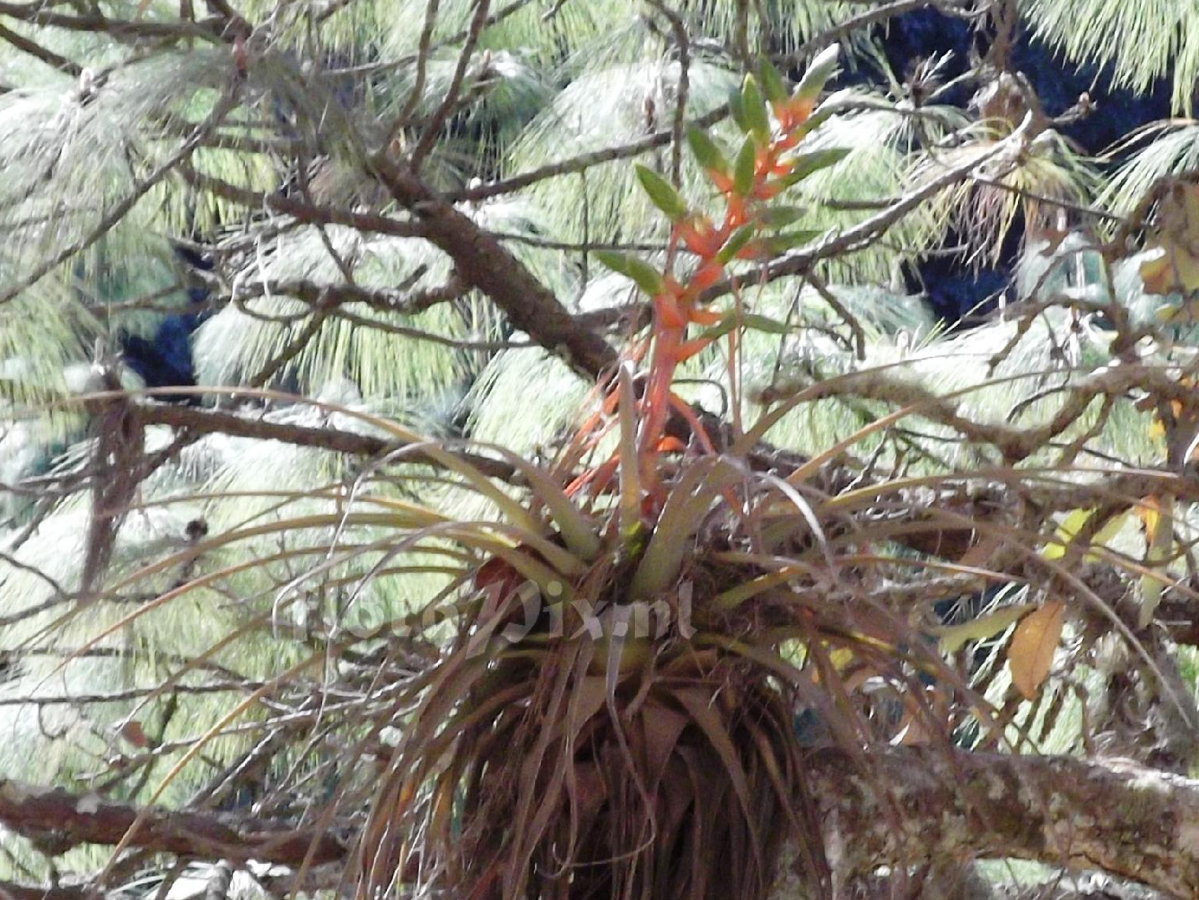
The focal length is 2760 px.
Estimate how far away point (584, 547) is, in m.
1.896
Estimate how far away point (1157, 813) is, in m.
2.012
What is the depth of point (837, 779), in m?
1.960
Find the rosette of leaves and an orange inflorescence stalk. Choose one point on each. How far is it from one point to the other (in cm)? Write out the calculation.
Rosette of leaves: at (648, 694), depth ≈ 187.1 cm
Orange inflorescence stalk: at (708, 275), depth ≈ 190.2 cm
Gap in the image plane ≈ 29.1 cm
Depth gap = 190.2 - 187.1 = 3.1 cm
Straight-line distance = √(gap in the image plane² + depth gap²) = √(29.1² + 3.1²) = 29.3 cm
